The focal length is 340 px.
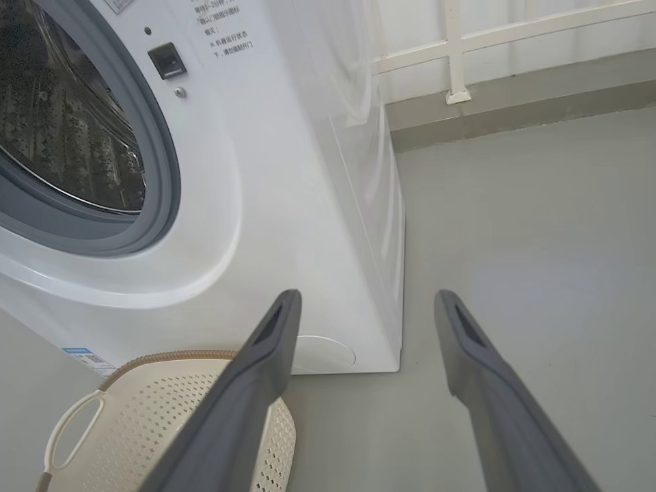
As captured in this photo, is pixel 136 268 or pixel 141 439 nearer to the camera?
pixel 136 268

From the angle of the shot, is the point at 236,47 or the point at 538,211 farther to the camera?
the point at 538,211

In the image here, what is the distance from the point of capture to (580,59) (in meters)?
0.918

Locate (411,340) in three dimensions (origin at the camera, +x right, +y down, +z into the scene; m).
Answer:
(0.130, 0.148, 0.521)

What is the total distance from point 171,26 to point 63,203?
0.337 m

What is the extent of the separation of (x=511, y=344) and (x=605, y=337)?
12.0cm

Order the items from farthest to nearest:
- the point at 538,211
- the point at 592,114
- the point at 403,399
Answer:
the point at 592,114 > the point at 538,211 > the point at 403,399

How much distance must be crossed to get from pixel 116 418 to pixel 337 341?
1.098 ft

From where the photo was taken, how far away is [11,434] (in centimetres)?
66.9

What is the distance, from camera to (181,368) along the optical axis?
502mm

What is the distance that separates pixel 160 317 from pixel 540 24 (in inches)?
42.58

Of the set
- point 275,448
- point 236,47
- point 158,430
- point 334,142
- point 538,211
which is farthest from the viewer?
point 538,211

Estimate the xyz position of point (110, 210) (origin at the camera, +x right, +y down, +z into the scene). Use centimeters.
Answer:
(-28.5, -4.6, 46.4)

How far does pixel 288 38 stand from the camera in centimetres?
22.3

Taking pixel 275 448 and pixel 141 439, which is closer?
pixel 275 448

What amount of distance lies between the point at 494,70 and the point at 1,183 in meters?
1.154

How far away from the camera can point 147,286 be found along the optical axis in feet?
1.492

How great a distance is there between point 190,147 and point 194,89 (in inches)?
2.17

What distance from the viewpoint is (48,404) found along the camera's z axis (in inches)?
27.47

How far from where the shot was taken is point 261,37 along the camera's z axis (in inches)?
8.29

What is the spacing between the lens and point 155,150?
12.07 inches

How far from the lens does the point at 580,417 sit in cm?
36.8

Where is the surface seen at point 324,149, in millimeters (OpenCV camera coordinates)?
(-3, -74, 264)
